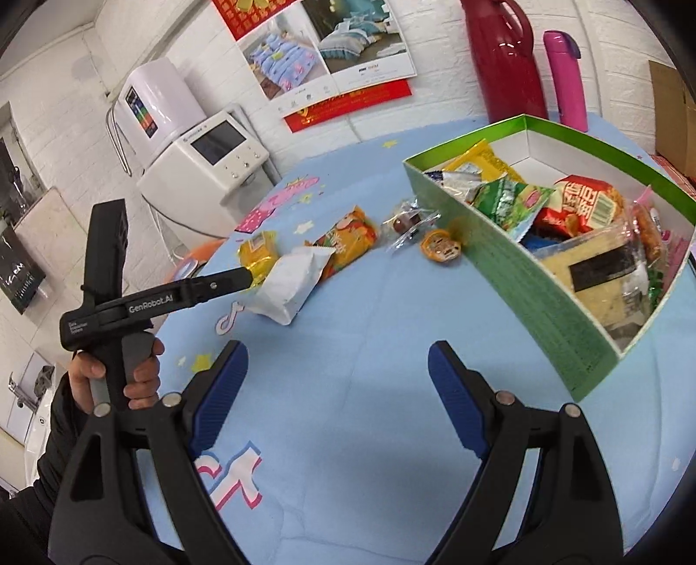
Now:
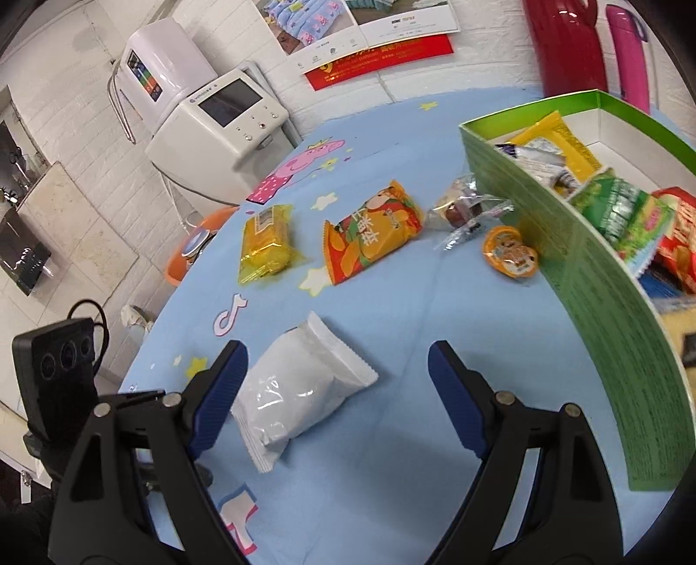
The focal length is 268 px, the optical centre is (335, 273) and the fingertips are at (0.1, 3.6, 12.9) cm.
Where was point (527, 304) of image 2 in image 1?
[455, 279]
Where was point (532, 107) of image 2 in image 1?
[463, 139]
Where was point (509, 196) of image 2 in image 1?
[438, 208]
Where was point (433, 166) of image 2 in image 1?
[389, 194]
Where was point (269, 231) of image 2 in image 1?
[262, 248]
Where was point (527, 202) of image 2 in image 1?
[449, 211]
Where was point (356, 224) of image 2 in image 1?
[329, 241]
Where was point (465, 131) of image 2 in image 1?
[407, 165]
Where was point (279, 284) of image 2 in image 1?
[270, 291]
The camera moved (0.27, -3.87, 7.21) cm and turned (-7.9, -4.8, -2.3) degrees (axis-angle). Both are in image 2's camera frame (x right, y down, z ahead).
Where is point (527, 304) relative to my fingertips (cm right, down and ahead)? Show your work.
In image 1: (455, 279)
Lens distortion: too large to triangulate
Depth by eye ~ 13.7 cm
Right of the camera ~ 12.1 cm
Down from the camera ~ 2.0 cm
From the fingertips = (right, down, depth) - fingertips = (12.1, 2.0, 13.7) - (0.1, 3.6, 12.9) = (12.0, -1.6, 0.8) cm
If I closed now, would that point be between the fingertips? no
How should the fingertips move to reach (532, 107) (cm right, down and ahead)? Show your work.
In image 1: (463, 139)
Lens distortion: too large to triangulate
Depth by eye ~ 15.5 cm
Right of the camera ~ 17.7 cm
Down from the camera ~ -14.9 cm
From the fingertips = (right, down, depth) - fingertips = (17.7, -14.9, 15.5) - (0.1, 3.6, 12.9) = (17.6, -18.5, 2.6) cm
If I closed now, would that point be between the fingertips? no
